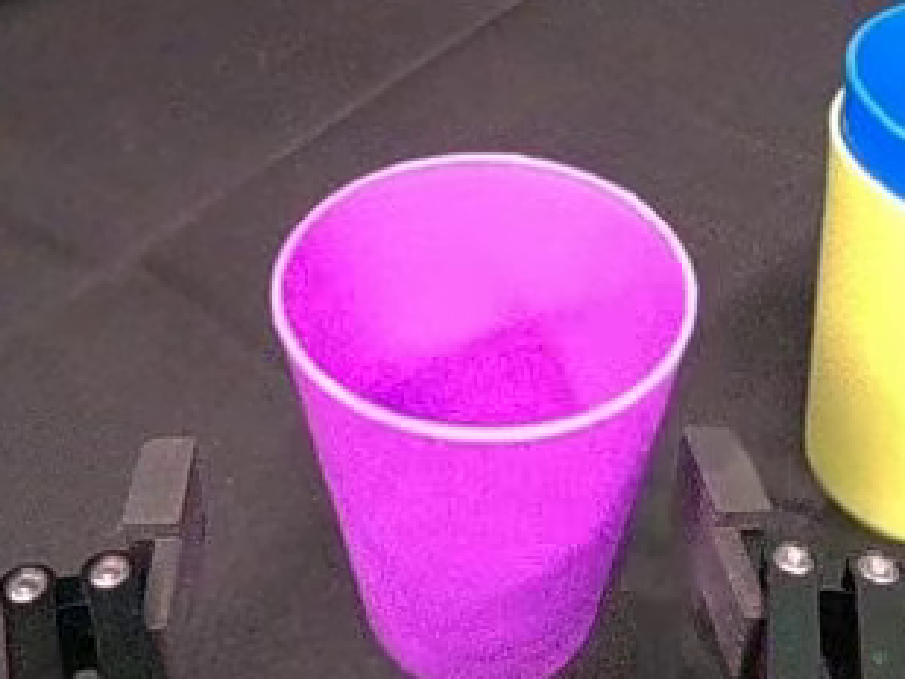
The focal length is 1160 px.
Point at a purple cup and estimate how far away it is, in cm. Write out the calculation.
Location: (481, 314)
Opposite edges: (373, 627), (530, 158)
Size in pixels = sqrt((530 - 373)**2 + (627 - 158)**2) = 495 px
True size ~ 8.9 cm
Depth = focal length * true size / size in pixels = 1160 * 8.9 / 495 = 20.9 cm
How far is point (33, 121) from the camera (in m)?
0.367
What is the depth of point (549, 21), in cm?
40.1
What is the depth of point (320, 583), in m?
0.227
